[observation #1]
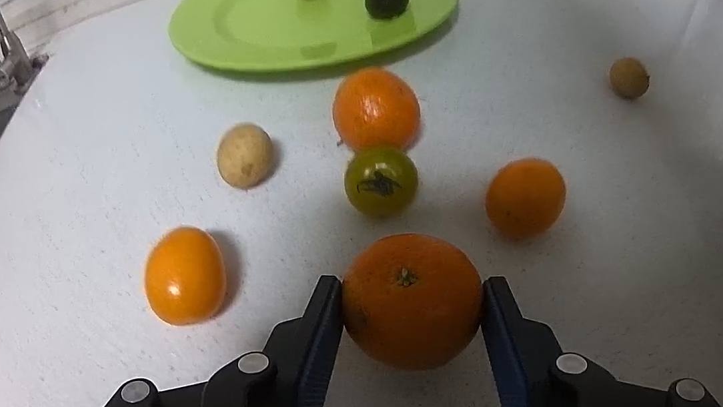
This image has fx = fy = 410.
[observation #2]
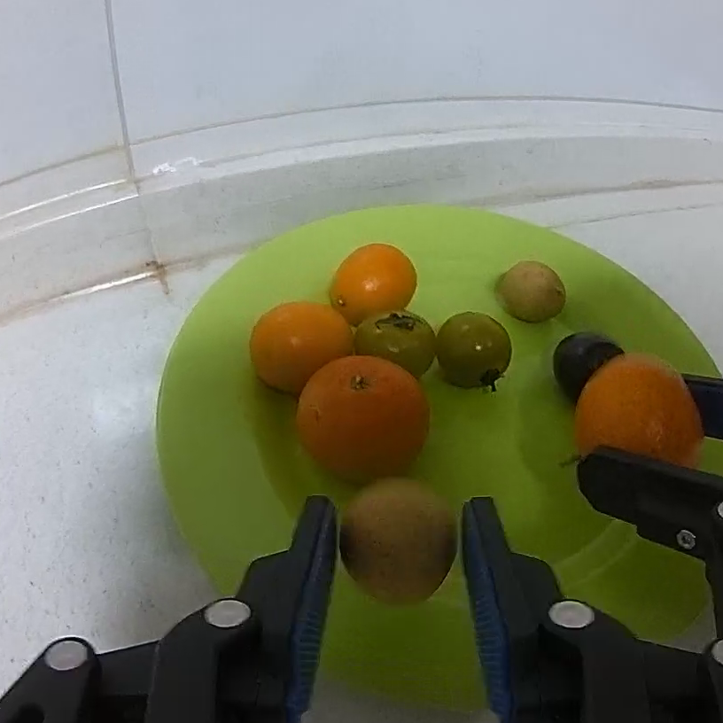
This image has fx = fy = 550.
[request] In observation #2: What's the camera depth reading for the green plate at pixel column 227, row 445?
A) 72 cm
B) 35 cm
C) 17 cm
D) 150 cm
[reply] C
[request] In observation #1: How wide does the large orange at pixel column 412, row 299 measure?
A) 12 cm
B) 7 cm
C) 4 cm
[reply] C
